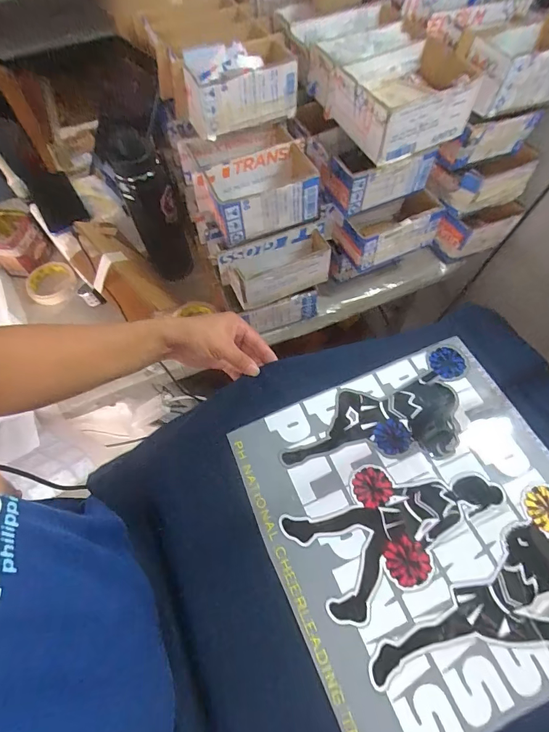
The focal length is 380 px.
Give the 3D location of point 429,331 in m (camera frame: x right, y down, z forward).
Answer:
(0.212, -0.048, 0.519)

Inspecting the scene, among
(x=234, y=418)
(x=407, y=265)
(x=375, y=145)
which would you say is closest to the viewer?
(x=234, y=418)

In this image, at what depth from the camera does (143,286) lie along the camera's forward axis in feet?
2.20

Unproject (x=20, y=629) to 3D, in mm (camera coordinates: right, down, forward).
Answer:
(-133, 138, 200)

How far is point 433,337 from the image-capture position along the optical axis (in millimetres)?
519

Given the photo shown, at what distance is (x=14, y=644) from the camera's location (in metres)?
0.19

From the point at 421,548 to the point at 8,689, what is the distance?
1.187 ft

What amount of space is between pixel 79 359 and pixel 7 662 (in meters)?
0.29

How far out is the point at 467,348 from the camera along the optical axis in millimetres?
518

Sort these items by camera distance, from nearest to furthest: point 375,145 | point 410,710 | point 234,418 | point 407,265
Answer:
point 410,710 < point 234,418 < point 375,145 < point 407,265

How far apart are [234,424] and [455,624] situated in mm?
307

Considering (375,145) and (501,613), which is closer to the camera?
(501,613)

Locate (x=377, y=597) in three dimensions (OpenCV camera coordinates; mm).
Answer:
(104, 234, 384)

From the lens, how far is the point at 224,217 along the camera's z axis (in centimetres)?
53.9

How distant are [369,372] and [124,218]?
552 millimetres

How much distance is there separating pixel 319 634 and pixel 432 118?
25.25 inches

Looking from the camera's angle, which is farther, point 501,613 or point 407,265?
point 407,265

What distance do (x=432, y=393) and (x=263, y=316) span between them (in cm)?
30.4

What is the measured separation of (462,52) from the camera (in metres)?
0.56

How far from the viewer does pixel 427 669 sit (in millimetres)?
354

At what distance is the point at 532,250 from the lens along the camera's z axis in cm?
72.9

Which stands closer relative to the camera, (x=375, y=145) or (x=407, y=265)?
(x=375, y=145)

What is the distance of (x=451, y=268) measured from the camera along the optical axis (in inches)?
30.53
